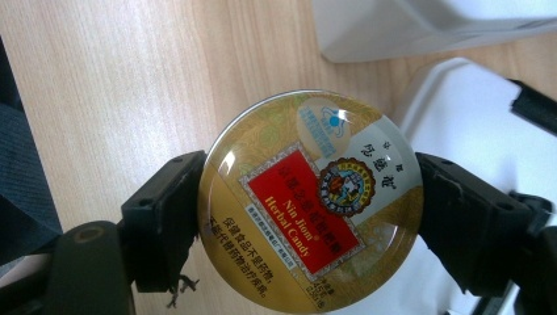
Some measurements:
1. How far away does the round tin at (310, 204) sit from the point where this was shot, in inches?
3.2 in.
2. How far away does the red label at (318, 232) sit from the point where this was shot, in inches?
3.3 in.
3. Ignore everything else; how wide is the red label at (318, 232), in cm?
1.4 cm.
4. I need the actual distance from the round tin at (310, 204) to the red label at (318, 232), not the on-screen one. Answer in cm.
0.9 cm.
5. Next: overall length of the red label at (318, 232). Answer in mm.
34 mm.
